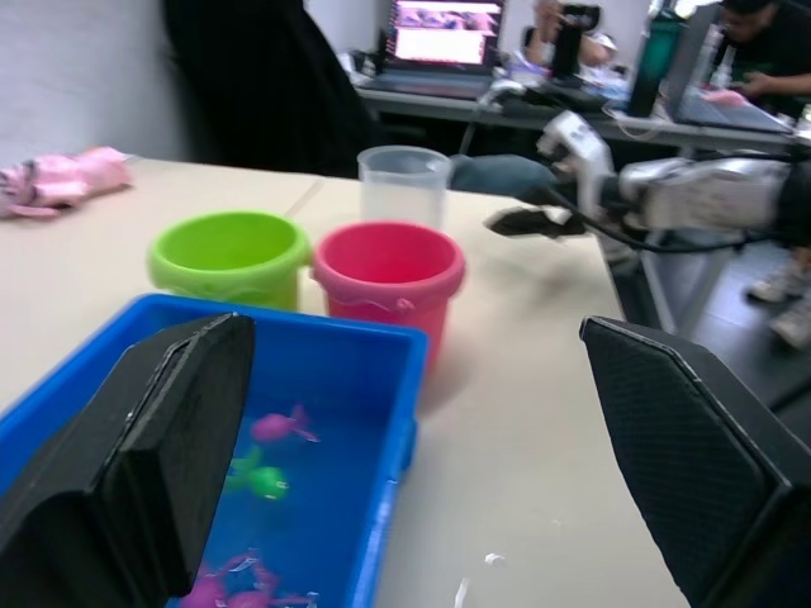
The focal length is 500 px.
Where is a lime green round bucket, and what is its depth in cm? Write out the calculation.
Position in the image: (243, 272)
Endpoints: (153, 244), (303, 265)
Size in the image = sqrt((303 - 153)^2 + (265 - 244)^2) = 151 px
True size: about 11.3 cm
Distance from the camera = focal length * true size / size in the image = 500 * 11.3 / 151 = 37.4 cm
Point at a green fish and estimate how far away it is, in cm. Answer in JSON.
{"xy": [266, 481], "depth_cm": 28.7}
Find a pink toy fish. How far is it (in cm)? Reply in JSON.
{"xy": [274, 427], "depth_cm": 32.9}
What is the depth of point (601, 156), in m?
0.48
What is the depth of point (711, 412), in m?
0.06
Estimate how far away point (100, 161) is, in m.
0.70
